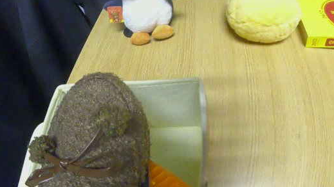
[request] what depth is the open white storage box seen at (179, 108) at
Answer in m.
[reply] About 0.310 metres
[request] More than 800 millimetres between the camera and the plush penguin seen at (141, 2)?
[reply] No
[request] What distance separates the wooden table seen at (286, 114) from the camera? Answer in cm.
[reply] About 36.0 centimetres
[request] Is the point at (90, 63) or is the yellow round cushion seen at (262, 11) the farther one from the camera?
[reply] The point at (90, 63)
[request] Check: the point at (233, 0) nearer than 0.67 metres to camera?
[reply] Yes
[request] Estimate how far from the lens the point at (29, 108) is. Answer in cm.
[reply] About 72.9 centimetres
